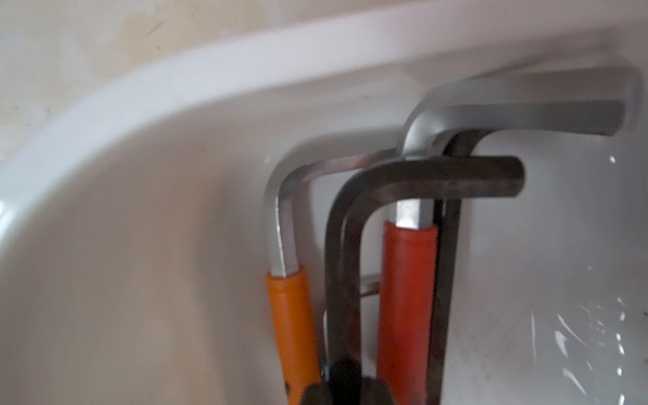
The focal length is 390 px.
[request] Looking at this photo, what's the depth of the red-sleeved hex key at 405,294?
[reply] Around 96mm.
[request] Farther one, the orange-sleeved hex key at 293,325 or the dark hex key at 444,176?
[reply] The orange-sleeved hex key.
[request] Depth estimate for point 593,346, please.
[reply] Around 128mm.
[request] how far away is the orange-sleeved hex key at 293,325 from the red-sleeved hex key at 405,294
[reply] Around 31mm.
[request] depth from camera for point 505,322
[reply] Around 125mm.
